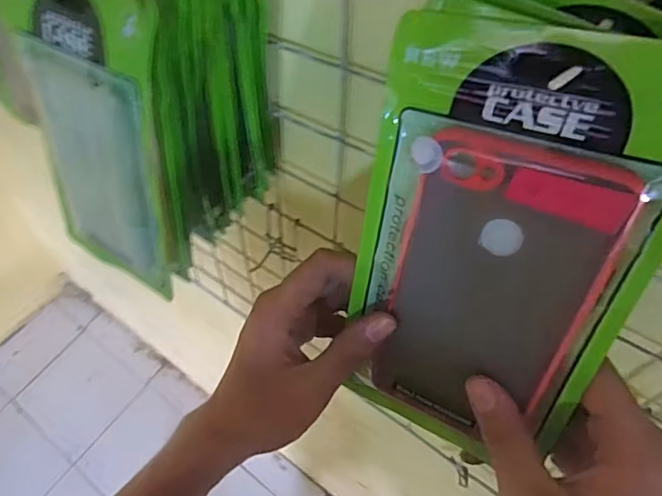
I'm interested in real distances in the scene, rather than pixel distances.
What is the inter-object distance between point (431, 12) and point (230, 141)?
17.7cm

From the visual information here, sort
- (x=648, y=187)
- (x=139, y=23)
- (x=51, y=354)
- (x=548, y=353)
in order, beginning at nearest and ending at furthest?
(x=648, y=187) < (x=139, y=23) < (x=548, y=353) < (x=51, y=354)

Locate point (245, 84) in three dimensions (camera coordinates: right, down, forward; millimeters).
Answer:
(-56, -104, 322)

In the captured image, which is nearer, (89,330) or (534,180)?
(534,180)

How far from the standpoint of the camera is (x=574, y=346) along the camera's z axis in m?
0.242

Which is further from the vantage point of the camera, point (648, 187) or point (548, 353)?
point (548, 353)

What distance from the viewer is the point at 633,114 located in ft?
0.632

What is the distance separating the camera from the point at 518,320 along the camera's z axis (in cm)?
24.7

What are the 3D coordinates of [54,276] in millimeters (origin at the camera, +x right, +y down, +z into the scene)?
(-925, 95, 1577)

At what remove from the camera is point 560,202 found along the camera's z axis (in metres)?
0.212

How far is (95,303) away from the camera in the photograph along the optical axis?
1550mm

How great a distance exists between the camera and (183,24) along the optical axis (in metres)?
0.241

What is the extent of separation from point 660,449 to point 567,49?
6.81 inches

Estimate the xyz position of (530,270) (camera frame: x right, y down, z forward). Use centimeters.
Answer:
(7.9, 0.9, 23.2)

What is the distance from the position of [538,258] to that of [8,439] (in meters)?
1.600

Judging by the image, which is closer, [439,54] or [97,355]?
[439,54]

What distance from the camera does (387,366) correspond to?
0.297 metres

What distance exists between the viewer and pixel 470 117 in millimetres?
216

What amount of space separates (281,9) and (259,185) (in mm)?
136

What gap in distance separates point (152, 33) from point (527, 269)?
0.194 meters

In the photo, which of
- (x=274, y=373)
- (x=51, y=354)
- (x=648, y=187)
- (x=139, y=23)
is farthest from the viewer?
(x=51, y=354)

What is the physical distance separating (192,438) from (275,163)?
22.2 cm

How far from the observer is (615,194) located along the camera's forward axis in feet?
0.668
